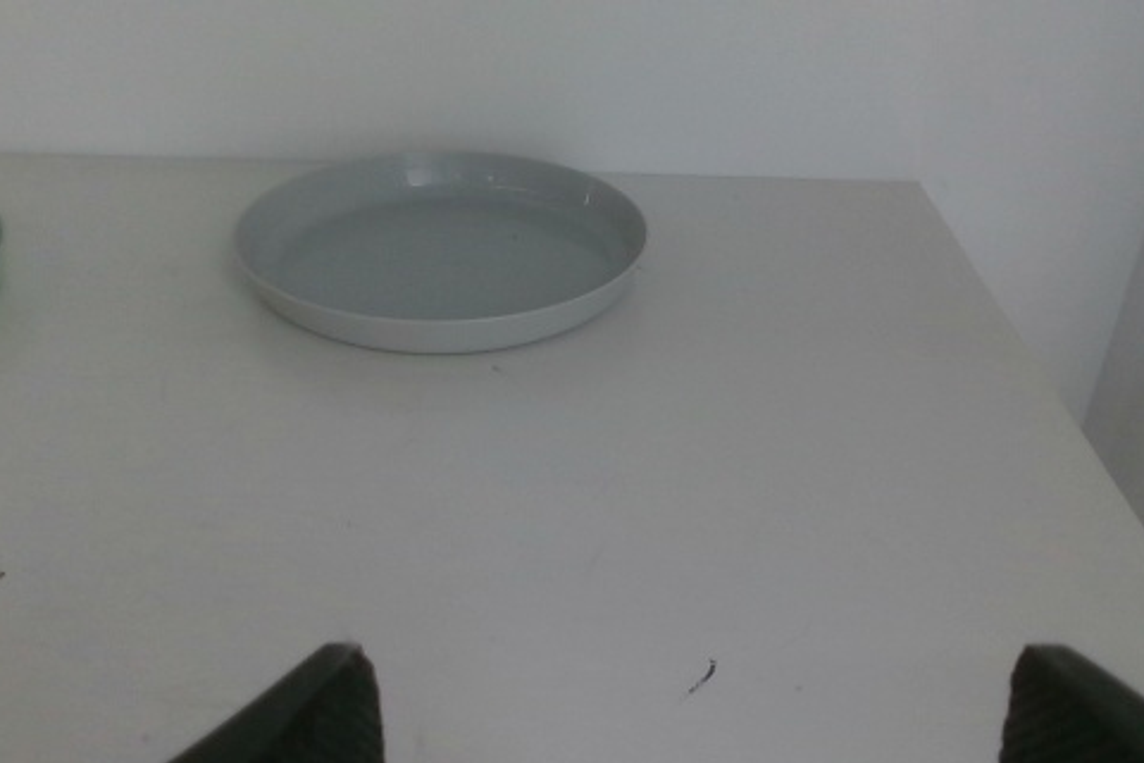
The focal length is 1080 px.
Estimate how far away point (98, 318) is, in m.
0.458
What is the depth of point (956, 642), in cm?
32.4
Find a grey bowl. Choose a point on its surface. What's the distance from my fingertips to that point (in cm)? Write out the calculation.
Where the fingertips would meet: pixel (701, 714), depth ≈ 11.9 cm
Grey bowl: pixel (444, 246), depth ≈ 52.9 cm
Forward = object depth − fingertip depth = 52.9 − 11.9 = 41.0 cm
Right of the fingertips ≈ -10.3 cm
Down from the fingertips ≈ -12.0 cm
Distance = √(forward² + right² + down²) = √(41.0² + (-10.3)² + (-12.0)²) = 43.9 cm
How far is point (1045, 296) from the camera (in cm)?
68.1
